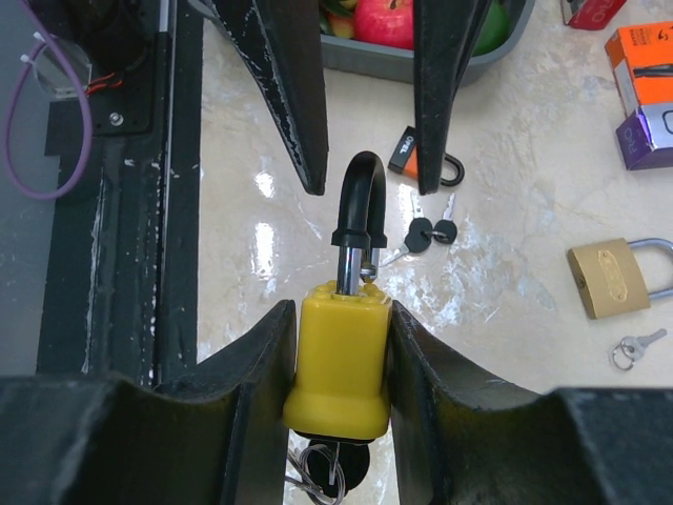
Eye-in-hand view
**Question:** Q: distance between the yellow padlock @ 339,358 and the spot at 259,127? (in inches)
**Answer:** Roughly 15.1 in

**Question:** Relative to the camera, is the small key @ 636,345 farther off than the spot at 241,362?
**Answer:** Yes

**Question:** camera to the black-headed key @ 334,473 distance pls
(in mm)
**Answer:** Roughly 120 mm

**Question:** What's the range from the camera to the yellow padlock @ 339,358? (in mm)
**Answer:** Roughly 107 mm

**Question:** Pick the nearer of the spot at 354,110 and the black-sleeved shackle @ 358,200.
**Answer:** The black-sleeved shackle @ 358,200

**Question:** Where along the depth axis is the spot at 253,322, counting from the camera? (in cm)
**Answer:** Roughly 39.2 cm

